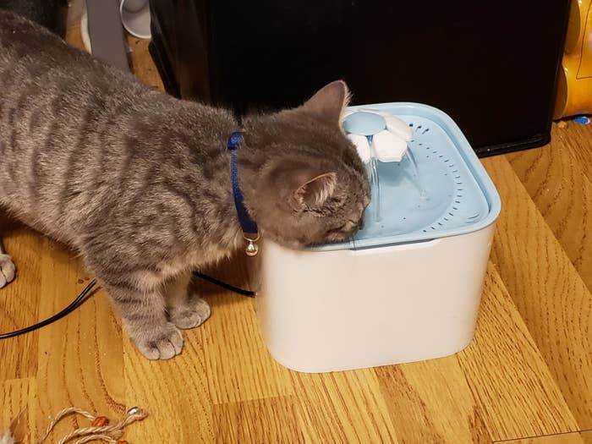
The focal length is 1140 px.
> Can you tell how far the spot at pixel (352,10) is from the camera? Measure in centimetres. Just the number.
100.1
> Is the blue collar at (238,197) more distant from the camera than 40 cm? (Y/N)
Y.
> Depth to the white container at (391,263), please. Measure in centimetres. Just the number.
88.0
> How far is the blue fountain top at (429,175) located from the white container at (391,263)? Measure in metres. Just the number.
0.102
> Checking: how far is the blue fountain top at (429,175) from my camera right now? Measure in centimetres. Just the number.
94.4
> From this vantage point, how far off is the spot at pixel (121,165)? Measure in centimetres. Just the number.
89.6
